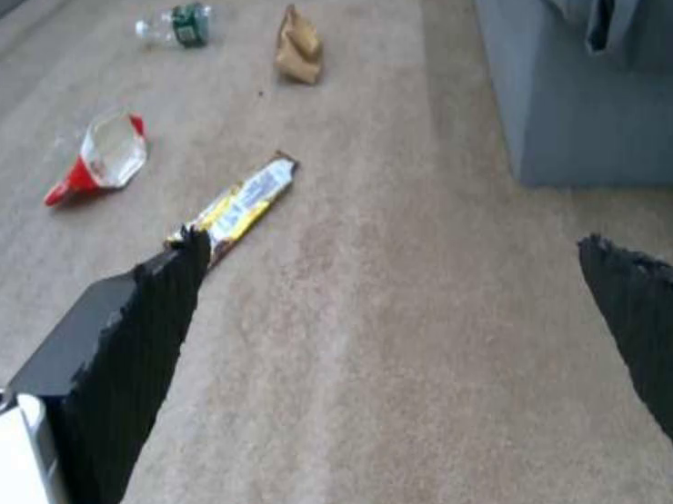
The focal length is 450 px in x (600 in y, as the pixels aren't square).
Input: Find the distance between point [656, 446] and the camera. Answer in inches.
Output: roughly 14.2 inches
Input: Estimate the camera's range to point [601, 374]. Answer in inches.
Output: roughly 15.9 inches
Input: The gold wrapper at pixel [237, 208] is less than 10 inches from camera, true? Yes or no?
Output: no
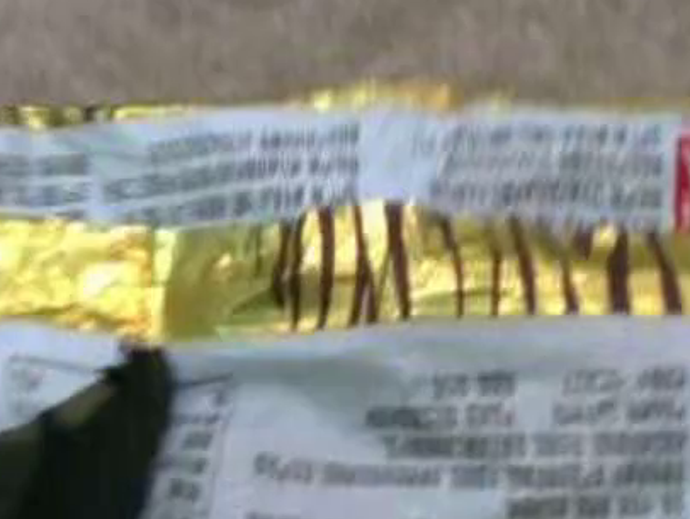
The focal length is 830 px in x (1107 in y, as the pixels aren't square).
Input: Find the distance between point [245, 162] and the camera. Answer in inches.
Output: roughly 5.3 inches
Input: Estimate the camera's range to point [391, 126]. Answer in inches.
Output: roughly 5.2 inches
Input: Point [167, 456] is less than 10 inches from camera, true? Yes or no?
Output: yes
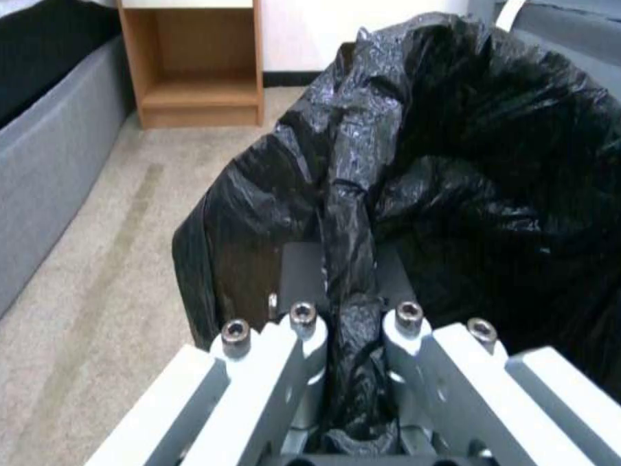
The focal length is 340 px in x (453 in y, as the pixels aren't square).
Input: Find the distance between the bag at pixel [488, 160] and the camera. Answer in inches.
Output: roughly 7.0 inches
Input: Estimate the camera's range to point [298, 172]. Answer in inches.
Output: roughly 5.1 inches
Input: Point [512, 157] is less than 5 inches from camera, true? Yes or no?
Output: no
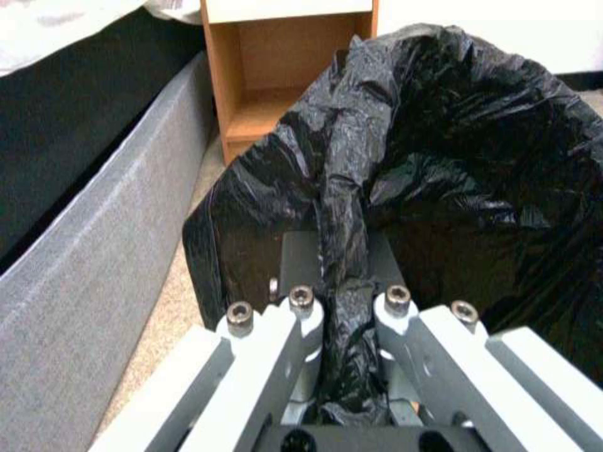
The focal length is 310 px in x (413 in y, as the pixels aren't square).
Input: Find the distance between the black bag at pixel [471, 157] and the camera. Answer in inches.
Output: roughly 7.2 inches
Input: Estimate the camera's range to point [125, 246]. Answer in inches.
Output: roughly 17.8 inches
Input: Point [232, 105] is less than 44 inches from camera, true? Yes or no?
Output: yes
